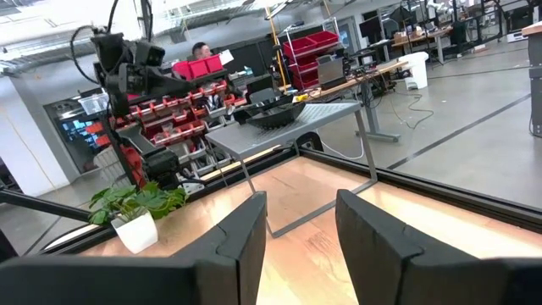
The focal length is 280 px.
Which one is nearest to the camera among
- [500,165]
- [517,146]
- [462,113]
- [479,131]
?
[500,165]

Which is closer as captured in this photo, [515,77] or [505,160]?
[505,160]

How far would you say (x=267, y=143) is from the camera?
1.381 ft

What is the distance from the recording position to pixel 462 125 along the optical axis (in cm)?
275.4

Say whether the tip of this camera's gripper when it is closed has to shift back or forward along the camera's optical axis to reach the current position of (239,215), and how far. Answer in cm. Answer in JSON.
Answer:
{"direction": "back", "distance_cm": 2.9}

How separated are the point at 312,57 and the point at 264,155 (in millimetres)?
4216

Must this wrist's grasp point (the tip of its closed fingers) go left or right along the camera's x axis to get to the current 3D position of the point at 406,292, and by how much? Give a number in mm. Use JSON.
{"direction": "right", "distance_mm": 18}

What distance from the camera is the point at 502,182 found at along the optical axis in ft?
5.75

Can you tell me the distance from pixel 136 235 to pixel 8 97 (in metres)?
5.12

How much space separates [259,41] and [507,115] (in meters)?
3.44

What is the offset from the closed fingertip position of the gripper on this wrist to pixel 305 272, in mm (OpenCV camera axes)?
(32, 134, 245)

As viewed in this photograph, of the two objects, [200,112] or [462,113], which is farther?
[462,113]

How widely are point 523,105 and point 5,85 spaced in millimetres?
6591

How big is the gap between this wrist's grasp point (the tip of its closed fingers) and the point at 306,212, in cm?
39.6

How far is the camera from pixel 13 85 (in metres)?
4.01

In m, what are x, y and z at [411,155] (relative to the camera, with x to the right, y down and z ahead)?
(1.283, 0.008, 2.523)

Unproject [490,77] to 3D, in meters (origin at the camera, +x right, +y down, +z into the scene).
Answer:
(3.155, -1.113, 3.916)

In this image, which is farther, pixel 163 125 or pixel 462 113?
pixel 462 113

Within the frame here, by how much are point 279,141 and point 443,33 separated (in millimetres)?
5428

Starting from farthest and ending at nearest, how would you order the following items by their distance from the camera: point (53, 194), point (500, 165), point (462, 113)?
point (53, 194)
point (462, 113)
point (500, 165)

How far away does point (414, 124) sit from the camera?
3206 millimetres

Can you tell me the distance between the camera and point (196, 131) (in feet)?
7.46

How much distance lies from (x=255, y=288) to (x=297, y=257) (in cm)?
32.7

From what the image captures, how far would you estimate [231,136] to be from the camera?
21.80 inches

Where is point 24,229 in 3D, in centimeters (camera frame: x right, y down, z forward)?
(-313.9, 94.6, 344.0)

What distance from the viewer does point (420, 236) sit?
67 mm

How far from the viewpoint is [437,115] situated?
326.8 centimetres
